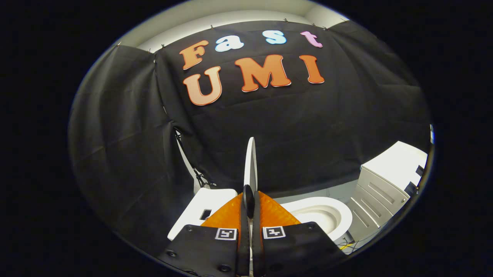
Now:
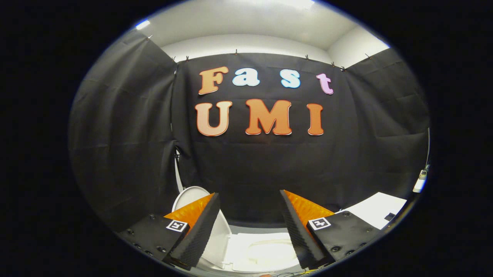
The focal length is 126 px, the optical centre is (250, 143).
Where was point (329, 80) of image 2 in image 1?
[314, 36]
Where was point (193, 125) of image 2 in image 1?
[186, 100]
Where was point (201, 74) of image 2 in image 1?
[181, 53]
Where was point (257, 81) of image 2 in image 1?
[241, 44]
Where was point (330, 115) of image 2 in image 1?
[326, 65]
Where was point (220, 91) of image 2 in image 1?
[205, 61]
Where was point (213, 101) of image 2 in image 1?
[200, 71]
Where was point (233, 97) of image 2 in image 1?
[220, 62]
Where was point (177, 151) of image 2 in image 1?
[177, 132]
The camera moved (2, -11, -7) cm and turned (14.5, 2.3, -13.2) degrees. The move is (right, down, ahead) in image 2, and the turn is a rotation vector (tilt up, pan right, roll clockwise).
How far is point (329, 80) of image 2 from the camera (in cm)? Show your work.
Match in image 1: (314, 36)
Lens distortion: too large to triangulate
Depth by eye ≈ 102.8 cm
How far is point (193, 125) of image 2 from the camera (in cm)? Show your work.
Match in image 1: (186, 100)
Lens distortion: too large to triangulate
Depth by eye ≈ 109.0 cm
